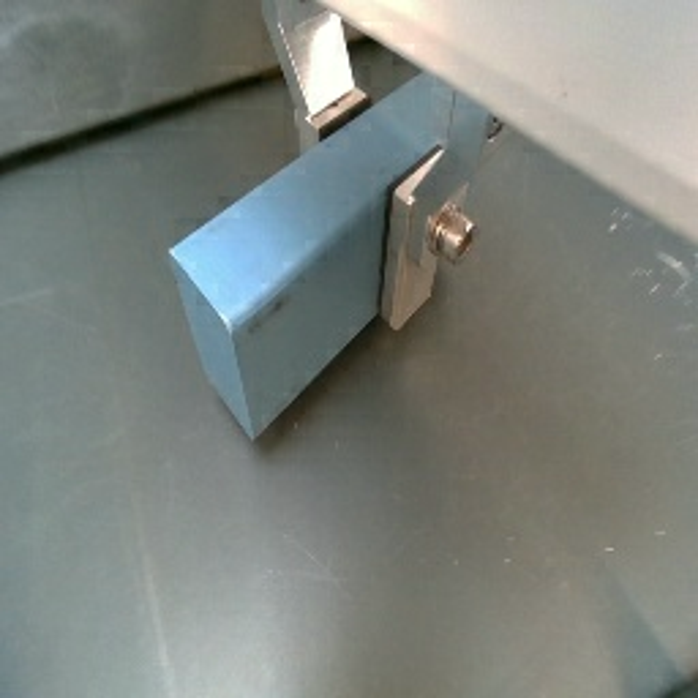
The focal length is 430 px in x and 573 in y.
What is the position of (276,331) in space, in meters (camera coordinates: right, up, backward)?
(-0.017, 0.004, -0.116)

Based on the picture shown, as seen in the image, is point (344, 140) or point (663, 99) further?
point (344, 140)

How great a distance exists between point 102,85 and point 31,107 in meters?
0.03

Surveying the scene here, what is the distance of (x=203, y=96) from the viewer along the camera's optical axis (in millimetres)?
226

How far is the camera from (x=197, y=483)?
0.13 m

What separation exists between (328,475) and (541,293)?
3.88 inches

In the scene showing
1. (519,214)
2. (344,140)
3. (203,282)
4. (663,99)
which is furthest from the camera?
(519,214)

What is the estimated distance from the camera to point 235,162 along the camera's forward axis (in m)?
0.20

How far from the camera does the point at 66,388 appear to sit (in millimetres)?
145

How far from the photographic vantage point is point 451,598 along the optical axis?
113 millimetres

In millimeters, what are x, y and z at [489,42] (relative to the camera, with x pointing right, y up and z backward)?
(22, 35, -63)

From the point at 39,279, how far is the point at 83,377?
1.87 inches

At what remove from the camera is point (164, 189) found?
19.5 centimetres

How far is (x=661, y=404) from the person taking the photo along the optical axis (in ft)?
0.46

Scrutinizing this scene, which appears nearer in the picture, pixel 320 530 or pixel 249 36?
pixel 320 530

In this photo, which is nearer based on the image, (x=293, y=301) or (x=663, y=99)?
(x=663, y=99)

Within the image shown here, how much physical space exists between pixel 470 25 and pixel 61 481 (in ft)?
0.46

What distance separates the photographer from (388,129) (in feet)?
0.45

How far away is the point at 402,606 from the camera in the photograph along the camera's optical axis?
0.11 meters

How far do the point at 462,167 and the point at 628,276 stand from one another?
0.284 ft

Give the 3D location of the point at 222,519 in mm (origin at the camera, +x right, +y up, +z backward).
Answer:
(-34, -36, -124)

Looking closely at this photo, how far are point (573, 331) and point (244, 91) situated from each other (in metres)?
0.19

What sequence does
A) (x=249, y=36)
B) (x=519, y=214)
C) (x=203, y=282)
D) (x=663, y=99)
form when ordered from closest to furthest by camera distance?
1. (x=663, y=99)
2. (x=203, y=282)
3. (x=519, y=214)
4. (x=249, y=36)
